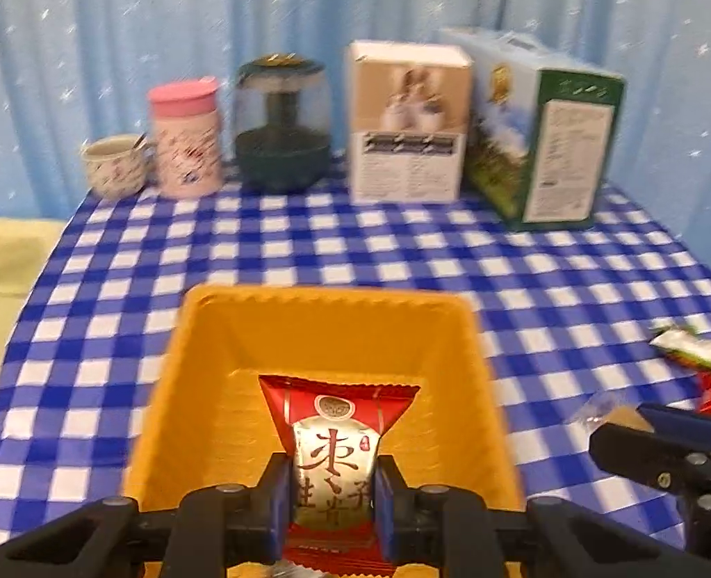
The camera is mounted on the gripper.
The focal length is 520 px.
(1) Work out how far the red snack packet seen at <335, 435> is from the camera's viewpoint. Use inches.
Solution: 6 in
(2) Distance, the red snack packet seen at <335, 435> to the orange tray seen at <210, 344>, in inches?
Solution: 10 in
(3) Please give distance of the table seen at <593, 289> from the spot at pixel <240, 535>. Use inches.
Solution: 20 in
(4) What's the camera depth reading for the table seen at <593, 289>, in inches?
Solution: 21 in
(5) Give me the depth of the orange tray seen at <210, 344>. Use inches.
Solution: 15 in
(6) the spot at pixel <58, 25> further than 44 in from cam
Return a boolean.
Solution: false
